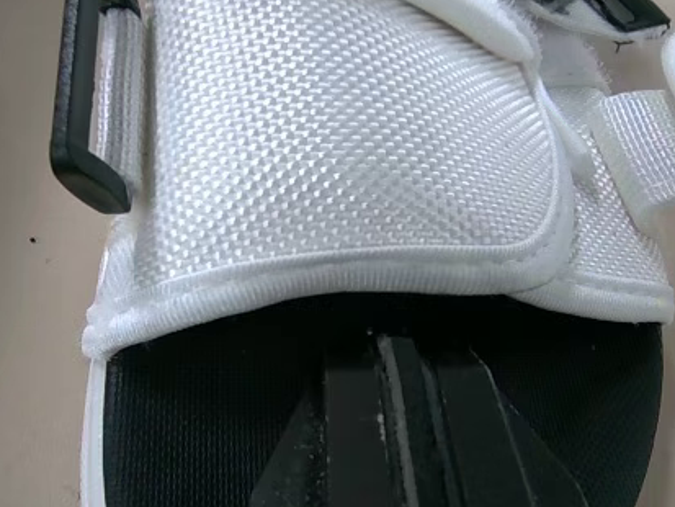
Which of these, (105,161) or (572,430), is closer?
(105,161)

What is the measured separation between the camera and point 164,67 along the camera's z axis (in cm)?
9.3

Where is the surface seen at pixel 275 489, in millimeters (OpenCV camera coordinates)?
(-6, 25, 65)

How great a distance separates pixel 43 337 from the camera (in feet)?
0.391

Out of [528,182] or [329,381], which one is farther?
[528,182]

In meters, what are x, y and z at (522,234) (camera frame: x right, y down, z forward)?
(0.027, -0.003, 0.095)

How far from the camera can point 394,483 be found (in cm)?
6.0

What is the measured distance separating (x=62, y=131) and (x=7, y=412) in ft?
0.198

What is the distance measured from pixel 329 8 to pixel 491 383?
0.058 metres

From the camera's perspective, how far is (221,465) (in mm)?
86

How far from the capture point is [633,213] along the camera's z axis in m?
0.122

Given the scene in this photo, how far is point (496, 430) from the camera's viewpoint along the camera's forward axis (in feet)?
0.218

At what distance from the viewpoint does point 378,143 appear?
0.088 meters

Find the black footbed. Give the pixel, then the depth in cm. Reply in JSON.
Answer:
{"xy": [221, 381], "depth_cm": 9.0}

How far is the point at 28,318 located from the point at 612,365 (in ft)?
0.357

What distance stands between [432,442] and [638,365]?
0.067 m

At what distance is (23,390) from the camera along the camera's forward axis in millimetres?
113
